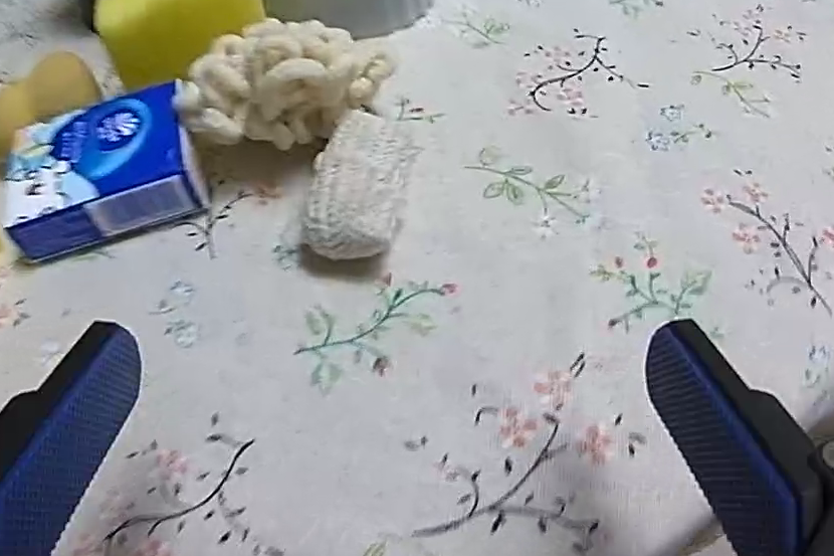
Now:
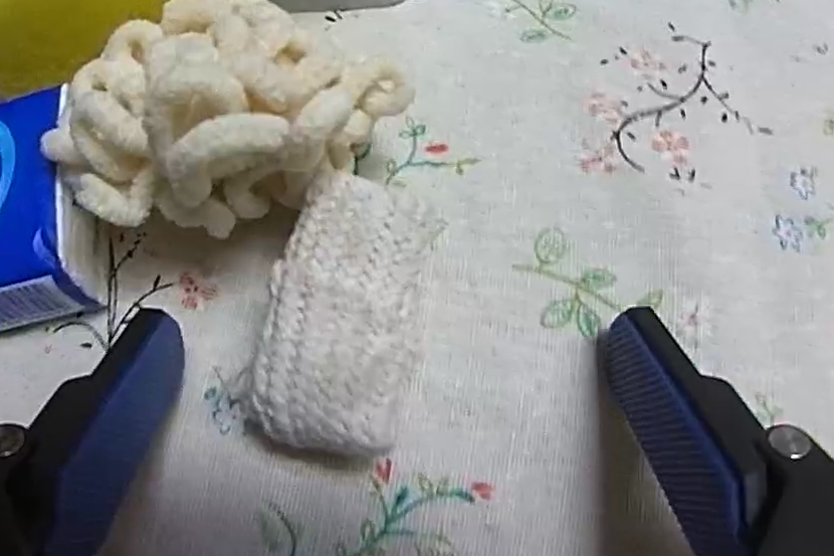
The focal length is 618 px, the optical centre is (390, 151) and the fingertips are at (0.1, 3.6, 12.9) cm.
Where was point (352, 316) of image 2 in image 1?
[364, 172]
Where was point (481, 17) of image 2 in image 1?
[446, 37]
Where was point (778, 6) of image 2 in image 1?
[662, 10]
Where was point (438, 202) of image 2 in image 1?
[417, 137]
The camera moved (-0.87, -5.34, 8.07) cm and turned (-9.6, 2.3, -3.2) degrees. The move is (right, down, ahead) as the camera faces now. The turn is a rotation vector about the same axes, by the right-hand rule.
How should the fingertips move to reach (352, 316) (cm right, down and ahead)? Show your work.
In image 1: (364, 172)
Lens distortion: small
Corrected for the turn = (364, 172) rotated by (9.6, -2.3, 3.2) degrees = (340, 66)
Shift in y = 66 − 316 = -250 px
Pixels from centre = 66 − 151 = -85 px
Depth = (focal length × move down − pixels from centre × move ahead) ÷ shift = (618 × (-5.34) − (-85) × 8.07) ÷ (-250) = (-3300.12 − (-685.95)) ÷ (-250) = -2614.17 ÷ (-250) = 10.5 cm
Right of the camera = (x − centre x) × depth ÷ focal length = (352 − 390) × 10.5 ÷ 618 = -0.6 cm
Down from the camera = (y − centre y) × depth ÷ focal length = (316 − 151) × 10.5 ÷ 618 = 2.8 cm
From the fingertips = (right, down, depth) − fingertips = (-0.6, 2.8, 10.5) − (0.1, 3.6, 12.9) = (-0.7, -0.8, -2.4) cm
Between the fingers? maybe
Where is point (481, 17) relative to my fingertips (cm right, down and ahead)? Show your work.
In image 1: (446, 37)
Lens distortion: small
Corrected for the turn = (446, 37) rotated by (9.6, -2.3, 3.2) degrees = (433, -71)
Shift in y = -71 − 17 = -88 px
Pixels from centre = -71 − 151 = -222 px
Depth = (focal length × move down − pixels from centre × move ahead) ÷ shift = (618 × (-5.34) − (-222) × 8.07) ÷ (-88) = (-3300.12 − (-1791.54)) ÷ (-88) = -1508.58 ÷ (-88) = 17.1 cm
Right of the camera = (x − centre x) × depth ÷ focal length = (481 − 390) × 17.1 ÷ 618 = 2.5 cm
Down from the camera = (y − centre y) × depth ÷ focal length = (17 − 151) × 17.1 ÷ 618 = -3.7 cm
From the fingertips = (right, down, depth) − fingertips = (2.5, -3.7, 17.1) − (0.1, 3.6, 12.9) = (2.4, -7.3, 4.2) cm
Between the fingers? no
